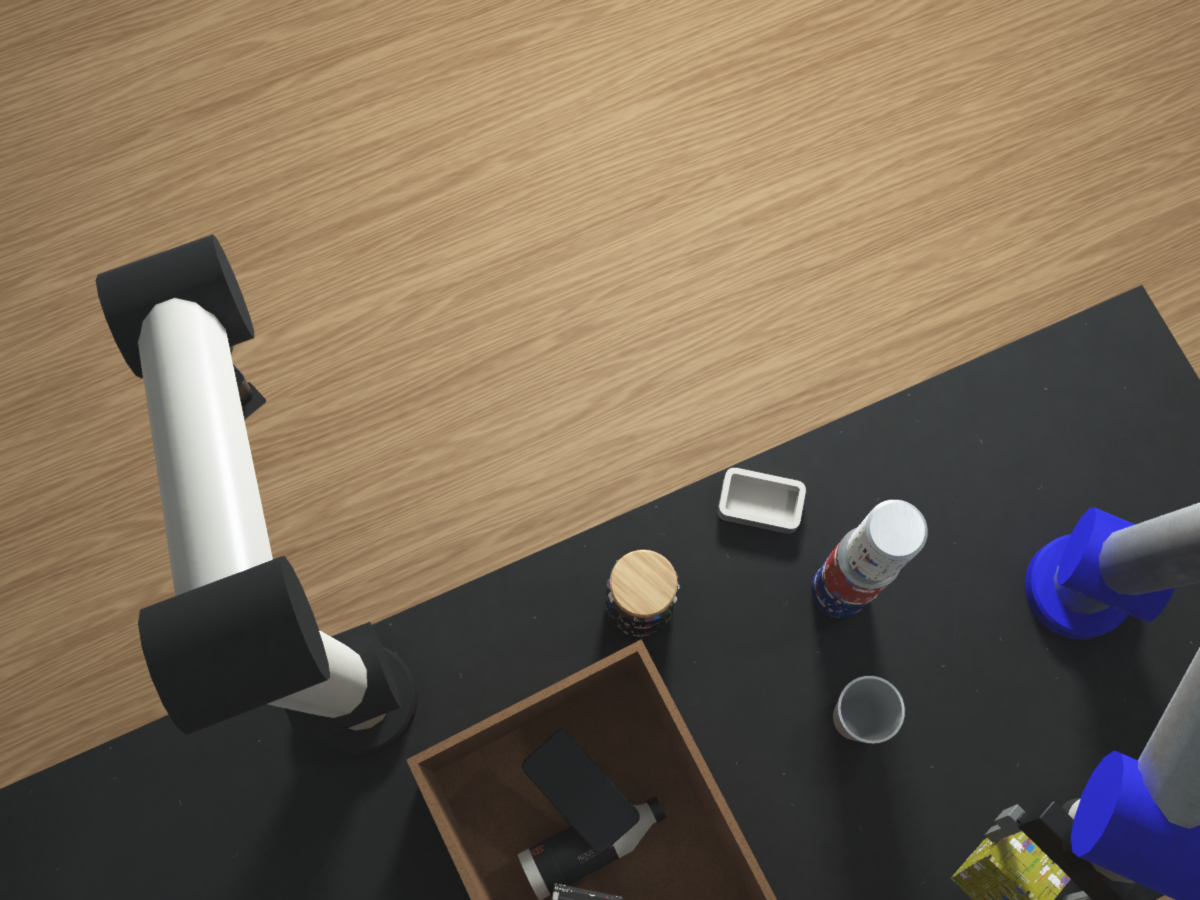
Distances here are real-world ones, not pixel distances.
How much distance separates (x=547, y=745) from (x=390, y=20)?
2.019 m

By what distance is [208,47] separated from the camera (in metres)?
3.097

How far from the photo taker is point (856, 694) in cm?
174.2

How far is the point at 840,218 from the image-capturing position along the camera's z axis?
117.68 inches

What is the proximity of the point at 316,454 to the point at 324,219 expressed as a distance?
52.5 centimetres

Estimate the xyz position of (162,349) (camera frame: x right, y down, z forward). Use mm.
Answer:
(-390, -89, 1237)

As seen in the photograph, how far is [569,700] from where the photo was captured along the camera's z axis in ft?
5.699

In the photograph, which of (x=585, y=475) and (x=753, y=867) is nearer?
(x=753, y=867)

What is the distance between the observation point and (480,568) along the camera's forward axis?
2.771 metres

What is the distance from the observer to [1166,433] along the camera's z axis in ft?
6.113

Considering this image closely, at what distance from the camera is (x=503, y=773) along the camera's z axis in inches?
68.16

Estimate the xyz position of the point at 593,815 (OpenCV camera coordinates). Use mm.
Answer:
(-8, 432, 1642)

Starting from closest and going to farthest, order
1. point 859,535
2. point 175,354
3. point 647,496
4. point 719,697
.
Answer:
point 175,354 < point 859,535 < point 719,697 < point 647,496

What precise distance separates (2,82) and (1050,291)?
91.62 inches

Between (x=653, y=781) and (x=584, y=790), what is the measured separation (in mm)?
123

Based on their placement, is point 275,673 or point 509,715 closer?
point 275,673

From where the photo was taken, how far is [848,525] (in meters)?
1.825
